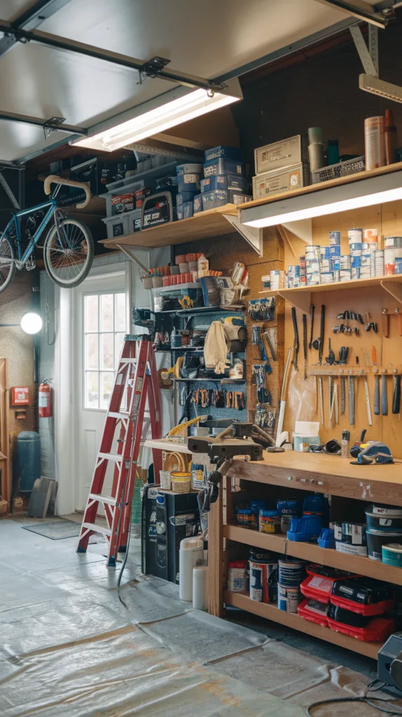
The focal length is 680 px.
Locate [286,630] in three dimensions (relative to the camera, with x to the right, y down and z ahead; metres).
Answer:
(0.48, 1.54, 3.88)

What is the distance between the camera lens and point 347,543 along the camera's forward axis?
11.1ft

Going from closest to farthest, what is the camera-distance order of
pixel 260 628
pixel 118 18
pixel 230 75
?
1. pixel 118 18
2. pixel 230 75
3. pixel 260 628

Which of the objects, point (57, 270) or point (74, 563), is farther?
point (57, 270)

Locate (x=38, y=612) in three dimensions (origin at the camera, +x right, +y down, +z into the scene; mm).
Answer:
(-984, 1535, 4137)

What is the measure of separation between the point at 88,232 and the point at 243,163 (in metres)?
1.57

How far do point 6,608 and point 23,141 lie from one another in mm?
2875

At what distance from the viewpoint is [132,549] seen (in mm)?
5578

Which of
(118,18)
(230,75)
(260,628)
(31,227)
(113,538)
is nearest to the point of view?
(118,18)

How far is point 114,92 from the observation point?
136 inches

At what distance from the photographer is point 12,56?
306cm

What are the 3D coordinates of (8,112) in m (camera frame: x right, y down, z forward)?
(-1.06, -1.35, 3.74)

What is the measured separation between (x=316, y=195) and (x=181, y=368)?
194cm

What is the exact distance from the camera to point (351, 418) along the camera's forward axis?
4234mm

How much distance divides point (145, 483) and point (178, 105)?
3107 mm

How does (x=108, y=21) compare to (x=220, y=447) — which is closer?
(x=108, y=21)

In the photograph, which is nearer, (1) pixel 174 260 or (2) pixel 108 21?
(2) pixel 108 21

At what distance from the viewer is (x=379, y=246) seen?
160 inches

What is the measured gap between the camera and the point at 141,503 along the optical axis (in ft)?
18.5

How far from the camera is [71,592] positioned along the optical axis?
450 cm

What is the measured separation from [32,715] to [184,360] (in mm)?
2931

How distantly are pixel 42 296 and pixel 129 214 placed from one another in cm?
223

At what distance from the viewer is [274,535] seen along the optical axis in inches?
149
